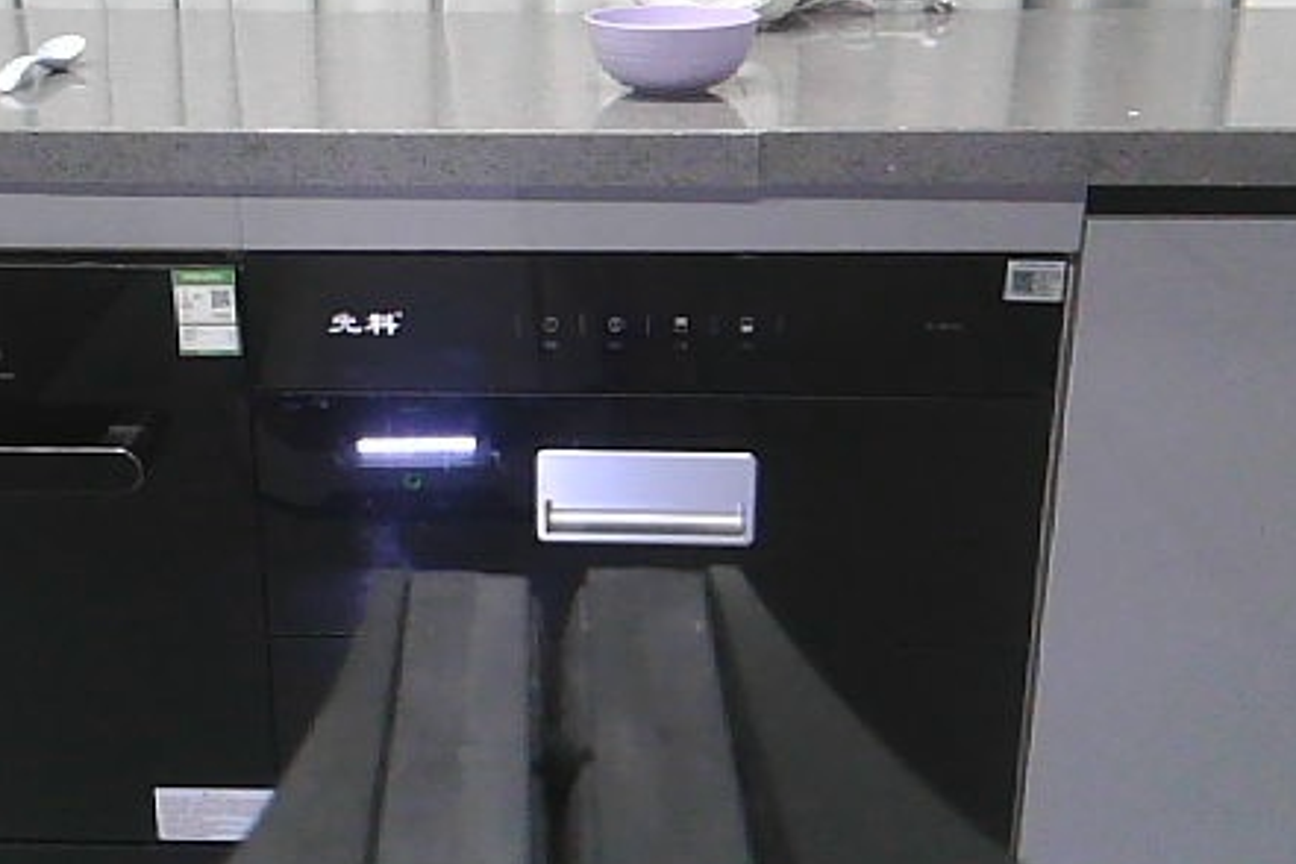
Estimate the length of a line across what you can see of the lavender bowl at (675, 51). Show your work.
Actual size ≈ 11.4 cm
Edges: (595, 51), (747, 51)
Size in pixels = 747 - 595 = 152 px
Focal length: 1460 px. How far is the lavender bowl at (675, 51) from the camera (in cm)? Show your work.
Depth = focal length * actual size / size in pixels = 1460 * 11.4 / 152 = 109.5 cm
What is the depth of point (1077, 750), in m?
1.156
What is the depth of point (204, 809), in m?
1.195
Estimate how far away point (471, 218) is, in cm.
103.3
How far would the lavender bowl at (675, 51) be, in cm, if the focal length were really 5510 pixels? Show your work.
Depth = focal length * actual size / size in pixels = 5510 * 11.4 / 152 = 413.2 cm
